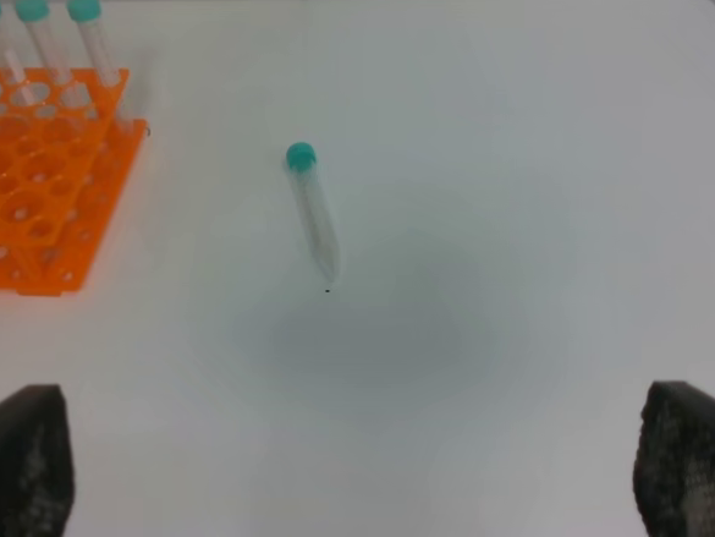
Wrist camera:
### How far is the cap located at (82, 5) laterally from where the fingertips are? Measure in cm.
Left 16.2 centimeters.

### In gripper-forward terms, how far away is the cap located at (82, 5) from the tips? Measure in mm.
410 millimeters.

